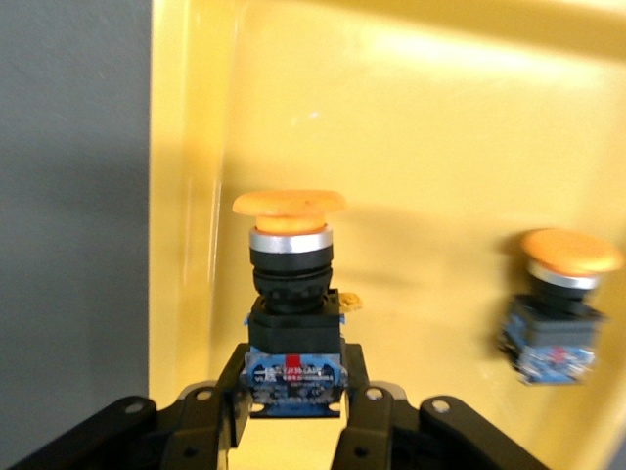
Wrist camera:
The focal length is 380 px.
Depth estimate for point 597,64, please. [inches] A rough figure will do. The camera is 7 inches from point 597,64.
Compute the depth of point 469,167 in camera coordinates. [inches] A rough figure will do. Roughly 8 inches.
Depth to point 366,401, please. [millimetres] Estimated at 113 millimetres.
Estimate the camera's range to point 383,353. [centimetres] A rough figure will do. 23 centimetres or so.
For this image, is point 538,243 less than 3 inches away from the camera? no
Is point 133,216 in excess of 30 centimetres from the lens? no
